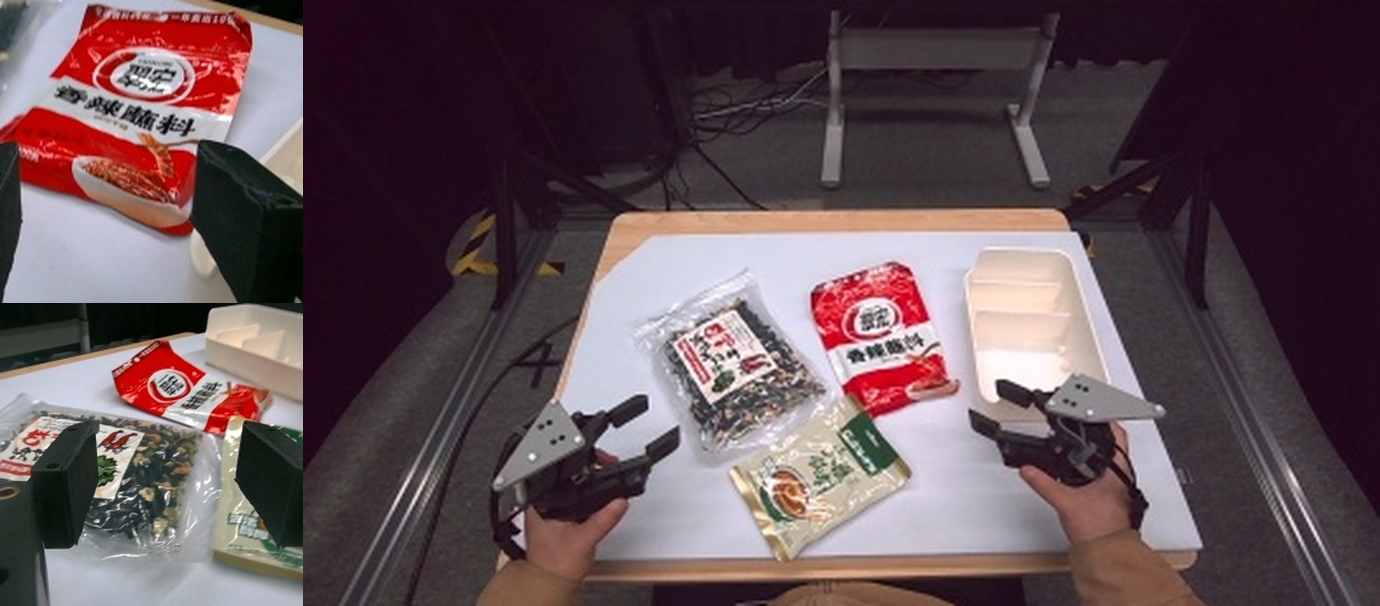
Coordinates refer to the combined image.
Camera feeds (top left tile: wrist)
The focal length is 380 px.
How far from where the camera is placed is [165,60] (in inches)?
13.16

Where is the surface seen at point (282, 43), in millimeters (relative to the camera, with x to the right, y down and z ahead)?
(132, -112, 422)

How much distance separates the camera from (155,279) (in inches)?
7.96

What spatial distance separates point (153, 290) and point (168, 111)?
0.144 meters

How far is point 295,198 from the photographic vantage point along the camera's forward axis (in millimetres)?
79

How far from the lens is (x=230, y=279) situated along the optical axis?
0.088 metres

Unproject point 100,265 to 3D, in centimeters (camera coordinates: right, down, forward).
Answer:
(-2.7, 6.1, 20.3)

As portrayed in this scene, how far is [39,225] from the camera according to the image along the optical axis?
216mm

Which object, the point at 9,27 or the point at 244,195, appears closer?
the point at 244,195

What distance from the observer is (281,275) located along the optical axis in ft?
0.261

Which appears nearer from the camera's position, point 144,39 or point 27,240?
point 27,240

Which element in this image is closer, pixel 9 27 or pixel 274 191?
pixel 274 191

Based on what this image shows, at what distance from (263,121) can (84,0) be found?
0.909ft

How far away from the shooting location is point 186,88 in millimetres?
316

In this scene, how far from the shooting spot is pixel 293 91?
1.153ft

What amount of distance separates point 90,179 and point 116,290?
6.4 cm

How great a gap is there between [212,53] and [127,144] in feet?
0.410
